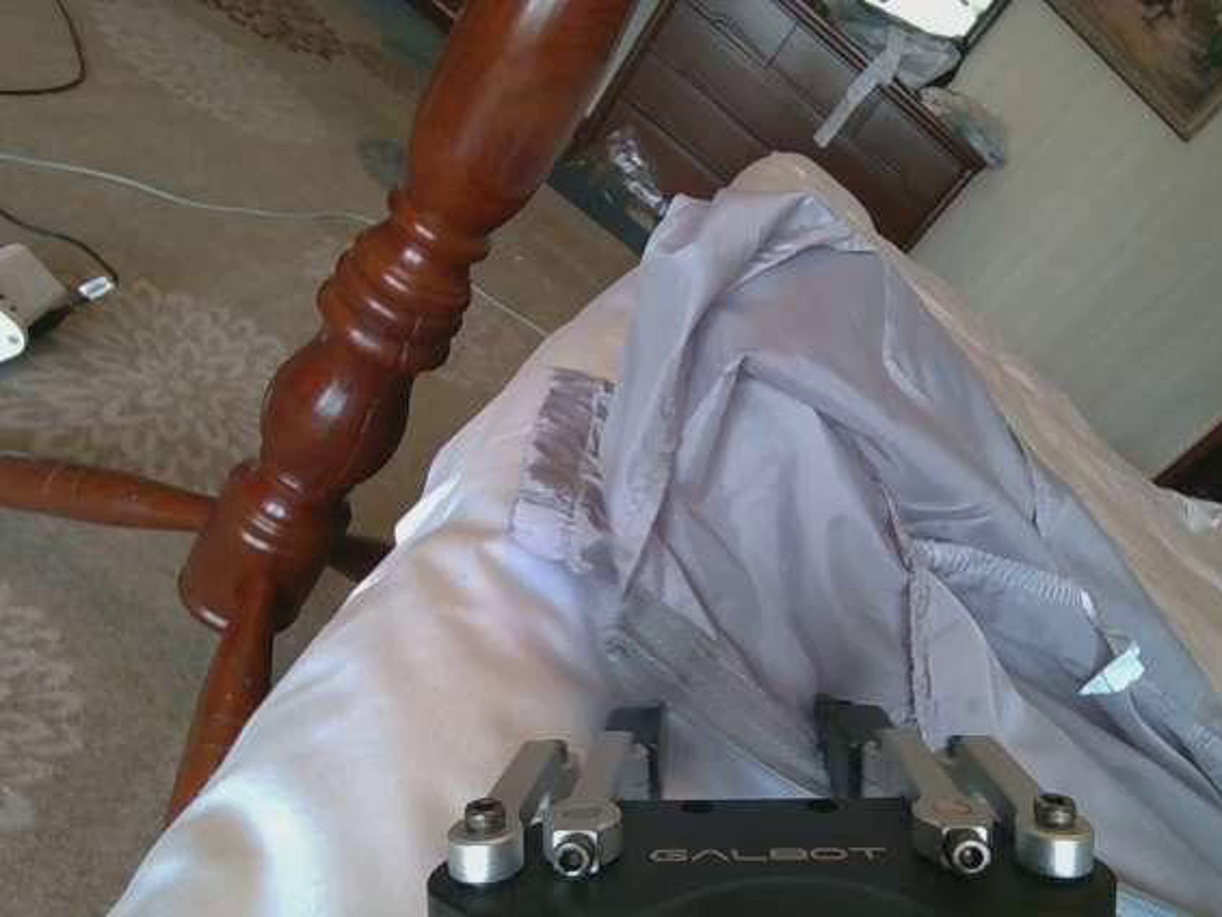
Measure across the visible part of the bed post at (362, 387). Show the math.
Actual span ≈ 9.3 cm
Edges: (296, 353), (406, 410)
Apparent span = √((406 − 296)² + (410 − 353)²) = 124 px
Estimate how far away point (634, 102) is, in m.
2.898
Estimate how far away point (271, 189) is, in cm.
161.6
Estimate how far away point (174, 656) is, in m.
0.846
